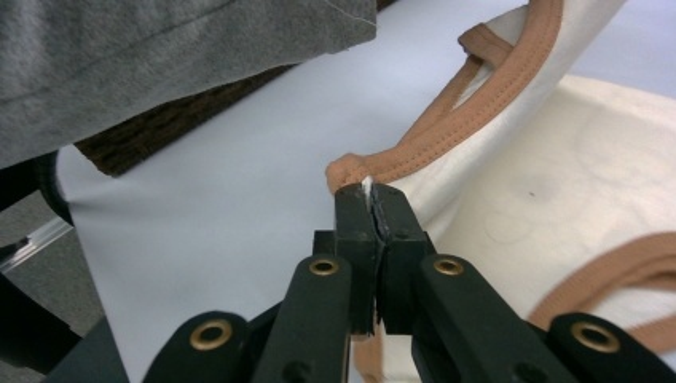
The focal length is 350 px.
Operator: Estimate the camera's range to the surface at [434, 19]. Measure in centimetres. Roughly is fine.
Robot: about 31 cm
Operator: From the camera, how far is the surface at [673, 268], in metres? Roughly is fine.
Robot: about 0.15 m
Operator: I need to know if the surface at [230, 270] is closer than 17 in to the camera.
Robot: yep
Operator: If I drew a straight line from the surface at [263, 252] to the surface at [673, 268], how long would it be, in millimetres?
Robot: about 196 mm
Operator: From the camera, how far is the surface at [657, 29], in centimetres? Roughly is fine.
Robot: about 24 cm
